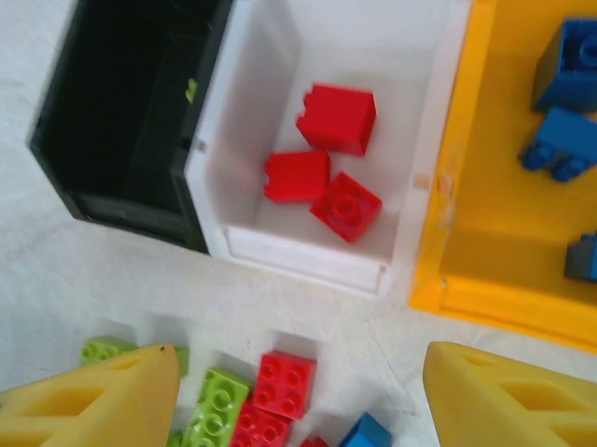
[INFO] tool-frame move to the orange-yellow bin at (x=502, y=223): 119 mm to the right, then 20 mm down, then 123 mm forward.
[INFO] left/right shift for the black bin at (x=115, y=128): 139 mm to the left.
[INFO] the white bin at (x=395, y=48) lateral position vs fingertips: 66 mm to the right.
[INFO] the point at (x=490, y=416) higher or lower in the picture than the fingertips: Lower.
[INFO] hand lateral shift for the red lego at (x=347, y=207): 30 mm to the right.
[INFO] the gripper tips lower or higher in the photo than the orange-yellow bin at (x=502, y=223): Lower.
